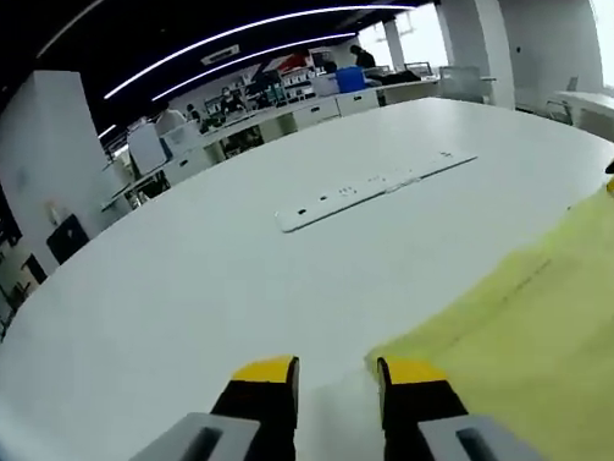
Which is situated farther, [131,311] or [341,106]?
[341,106]

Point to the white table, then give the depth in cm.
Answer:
[214,280], 24.9 cm

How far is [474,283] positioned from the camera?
146 mm

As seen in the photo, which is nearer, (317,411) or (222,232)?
(317,411)

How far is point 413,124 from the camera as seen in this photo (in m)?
0.533

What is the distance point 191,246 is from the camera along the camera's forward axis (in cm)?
33.7

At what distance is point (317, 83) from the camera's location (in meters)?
2.500

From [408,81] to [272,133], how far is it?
274.5 cm

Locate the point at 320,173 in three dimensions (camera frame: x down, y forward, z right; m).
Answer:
(-0.091, 0.402, 0.020)

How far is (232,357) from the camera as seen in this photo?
0.162m

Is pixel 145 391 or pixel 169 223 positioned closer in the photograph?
pixel 145 391

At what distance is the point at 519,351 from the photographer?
9.2cm

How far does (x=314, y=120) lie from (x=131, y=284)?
6.655ft

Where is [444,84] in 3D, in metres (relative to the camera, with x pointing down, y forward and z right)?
(-1.558, 2.096, 1.375)

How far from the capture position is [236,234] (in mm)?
317

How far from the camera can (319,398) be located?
0.120 meters

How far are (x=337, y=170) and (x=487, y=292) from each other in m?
0.296

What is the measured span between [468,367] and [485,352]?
1.4 centimetres
